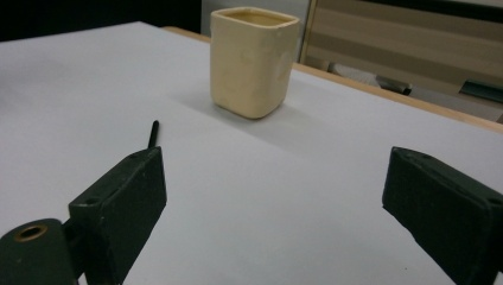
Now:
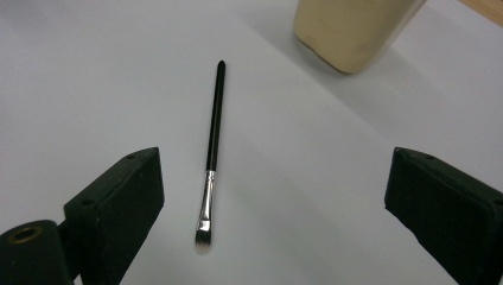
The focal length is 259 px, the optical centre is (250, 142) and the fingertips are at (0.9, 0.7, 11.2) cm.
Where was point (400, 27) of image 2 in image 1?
[278, 81]
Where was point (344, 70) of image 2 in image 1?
[252, 116]
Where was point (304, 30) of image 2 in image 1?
[217, 95]
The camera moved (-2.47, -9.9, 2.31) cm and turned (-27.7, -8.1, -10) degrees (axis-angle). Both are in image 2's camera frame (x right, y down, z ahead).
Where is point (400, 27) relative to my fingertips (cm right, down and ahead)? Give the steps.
In image 1: (278, 81)
Lens distortion: small
With the camera's turn undone = (278, 81) rotated by (27.7, 8.1, 10) degrees = (357, -75)
Parallax in y = -75 - 27 = -102 px
Pixels from centre = -75 - 142 = -217 px
Depth = (focal length · move down - pixels from centre · move ahead) / parallax = (259 · (-9.9) - (-217) · 2.31) / (-102) = (-2564.1 - (-501.27)) / (-102) = -2062.83 / (-102) = 20.2 cm
Right of the camera = (x - centre x) · depth / focal length = (400 - 250) · 20.2 / 259 = 11.7 cm
Down from the camera = (y - centre y) · depth / focal length = (27 - 142) · 20.2 / 259 = -9.0 cm
Offset = (right, down, depth) - fingertips = (11.7, -9.0, 20.2) - (0.9, 0.7, 11.2) = (10.8, -9.7, 9.0) cm
Between the fingers? no
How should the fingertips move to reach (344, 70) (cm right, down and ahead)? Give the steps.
In image 1: (252, 116)
Lens distortion: small
With the camera's turn undone = (252, 116) rotated by (27.7, 8.1, 10) degrees = (312, -25)
Parallax in y = -25 - 70 = -95 px
Pixels from centre = -25 - 142 = -167 px
Depth = (focal length · move down - pixels from centre · move ahead) / parallax = (259 · (-9.9) - (-167) · 2.31) / (-95) = (-2564.1 - (-385.77)) / (-95) = -2178.33 / (-95) = 22.9 cm
Right of the camera = (x - centre x) · depth / focal length = (344 - 250) · 22.9 / 259 = 8.3 cm
Down from the camera = (y - centre y) · depth / focal length = (70 - 142) · 22.9 / 259 = -6.4 cm
Offset = (right, down, depth) - fingertips = (8.3, -6.4, 22.9) - (0.9, 0.7, 11.2) = (7.4, -7.1, 11.7) cm
Between the fingers? no
